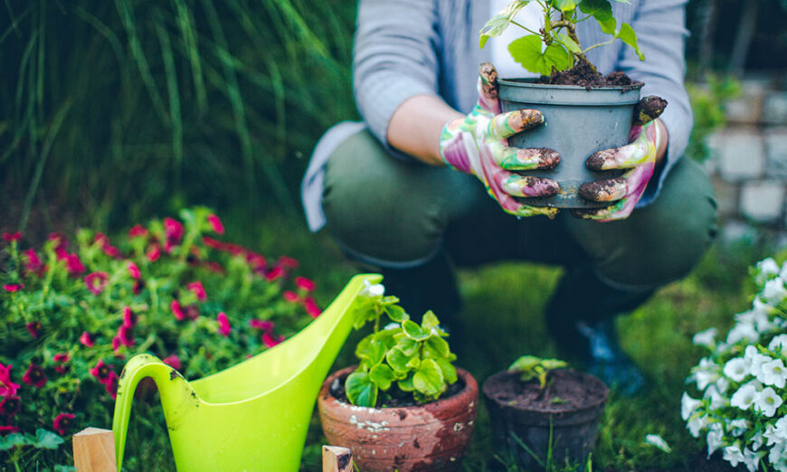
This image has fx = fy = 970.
**Question:** Need depth of the potted green plant seen at (x=399, y=393) from the camera. I need it in inches. Digits only.
**Answer:** 39.1

**Question:** With the gripper opened to 15 in, will the potted green plant seen at (x=399, y=393) fit between the fingers? True or false?
**Answer:** True

**Question:** 10 in: is the gray plastic pot seen at (x=572, y=131) wider than that? True or false?
**Answer:** False

**Question:** For my lab report, what is the width of the floral patterned glove seen at (x=496, y=153), in inches? Digits only.
**Answer:** 3.6

**Question:** whats closer to the camera the gray plastic pot seen at (x=572, y=131) or the olive green pants
**Answer:** gray plastic pot

